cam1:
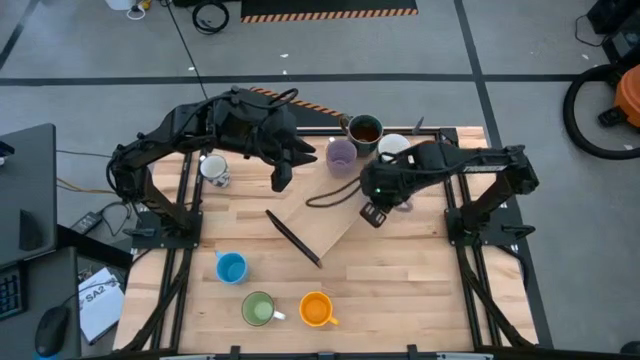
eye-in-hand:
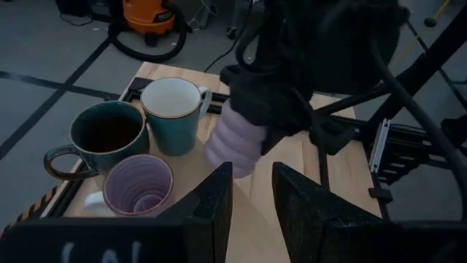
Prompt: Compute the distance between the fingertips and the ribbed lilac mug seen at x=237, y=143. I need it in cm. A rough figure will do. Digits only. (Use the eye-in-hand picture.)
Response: 20

